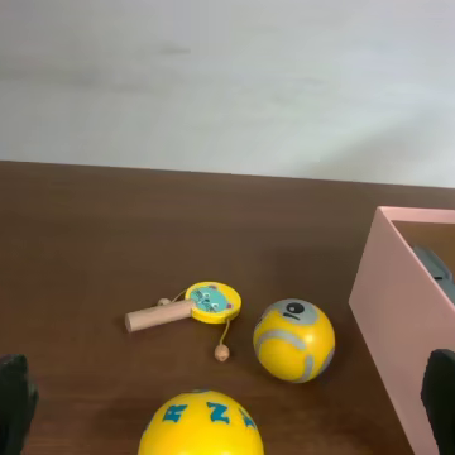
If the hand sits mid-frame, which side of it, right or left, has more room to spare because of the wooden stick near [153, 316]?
Right.

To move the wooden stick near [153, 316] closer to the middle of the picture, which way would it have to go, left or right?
Right.

